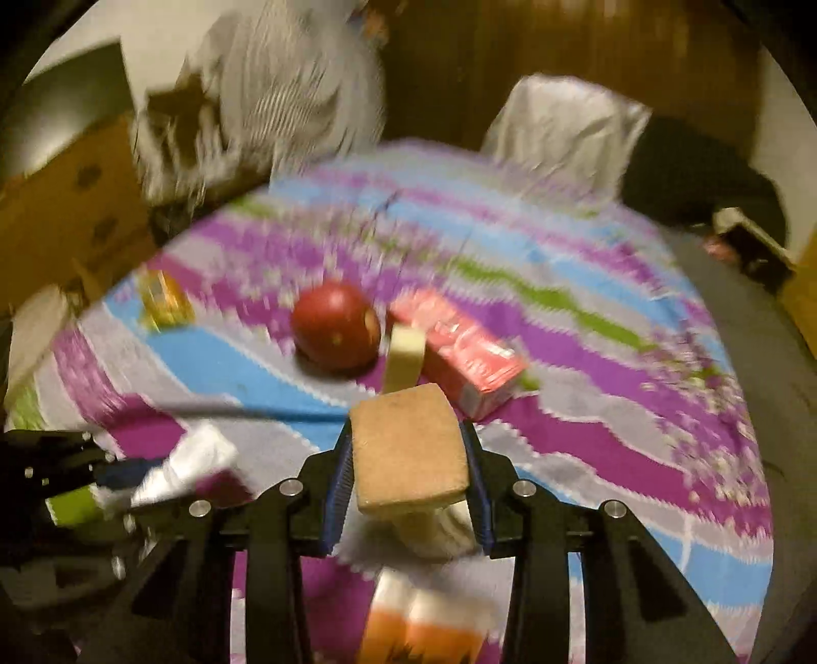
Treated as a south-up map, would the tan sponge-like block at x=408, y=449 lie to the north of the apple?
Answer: yes
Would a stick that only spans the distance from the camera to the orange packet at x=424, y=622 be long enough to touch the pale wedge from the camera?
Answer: no
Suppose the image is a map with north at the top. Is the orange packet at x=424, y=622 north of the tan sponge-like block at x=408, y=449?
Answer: no
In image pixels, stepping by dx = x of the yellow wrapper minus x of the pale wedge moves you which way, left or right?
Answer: left
